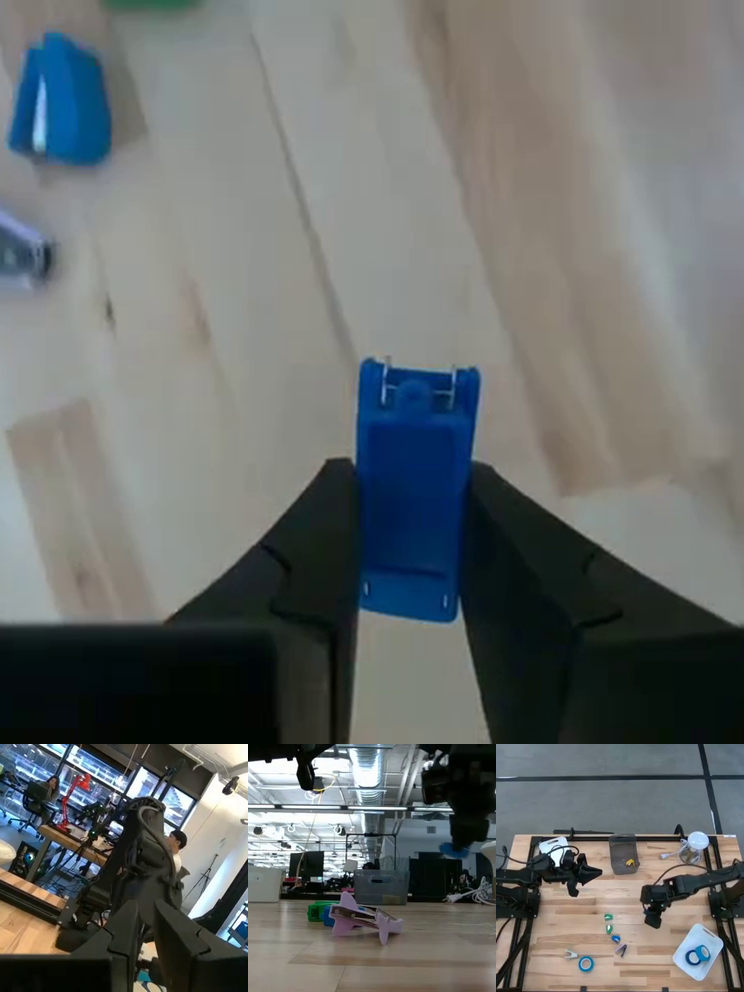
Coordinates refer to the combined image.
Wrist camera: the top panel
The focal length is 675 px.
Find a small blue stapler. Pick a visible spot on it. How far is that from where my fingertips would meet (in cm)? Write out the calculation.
Where the fingertips would meet: at (411, 490), depth ≈ 10.9 cm
Small blue stapler: at (418, 447), depth ≈ 9.7 cm
Forward = object depth − fingertip depth = 9.7 − 10.9 = -1.2 cm
Right of the fingertips ≈ 0.0 cm
Down from the fingertips ≈ -0.8 cm
Total distance = √(forward² + right² + down²) = √((-1.2)² + 0.0² + (-0.8)²) = 1.4 cm
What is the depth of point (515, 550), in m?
0.074
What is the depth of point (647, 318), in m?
0.178
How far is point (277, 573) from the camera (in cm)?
6.8
